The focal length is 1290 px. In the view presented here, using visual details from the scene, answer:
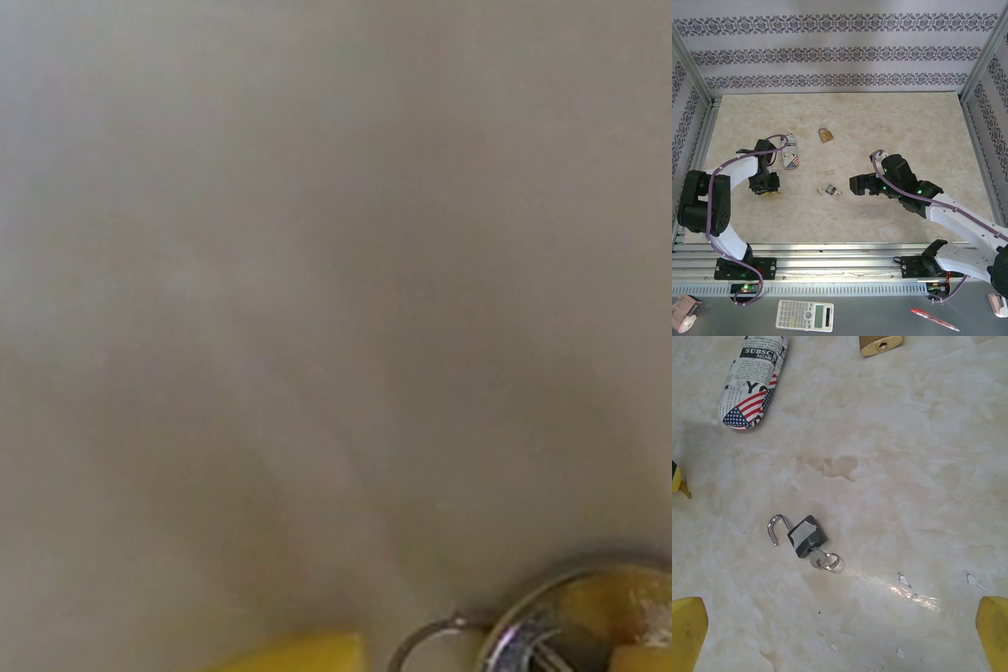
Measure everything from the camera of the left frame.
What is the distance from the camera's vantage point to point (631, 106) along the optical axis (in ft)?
0.25

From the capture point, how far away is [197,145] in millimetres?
80

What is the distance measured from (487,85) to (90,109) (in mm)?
24

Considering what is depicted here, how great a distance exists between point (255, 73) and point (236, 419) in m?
0.02

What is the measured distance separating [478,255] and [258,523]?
26 mm

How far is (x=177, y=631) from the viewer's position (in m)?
0.10

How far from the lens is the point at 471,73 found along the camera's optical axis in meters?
0.08

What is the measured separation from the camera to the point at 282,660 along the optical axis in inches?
3.50

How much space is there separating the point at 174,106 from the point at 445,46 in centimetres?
1.7

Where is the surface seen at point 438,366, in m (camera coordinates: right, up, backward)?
(0.007, -0.002, -0.086)

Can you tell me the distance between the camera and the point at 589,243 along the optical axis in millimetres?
80

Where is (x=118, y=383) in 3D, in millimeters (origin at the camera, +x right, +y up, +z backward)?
(-14, -3, -89)

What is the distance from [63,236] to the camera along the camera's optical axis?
84 millimetres

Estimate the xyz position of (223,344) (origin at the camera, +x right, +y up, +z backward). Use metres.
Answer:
(-0.007, 0.000, -0.087)

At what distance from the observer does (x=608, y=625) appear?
92 millimetres

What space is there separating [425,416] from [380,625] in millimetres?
18

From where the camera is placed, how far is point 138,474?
9.2 cm
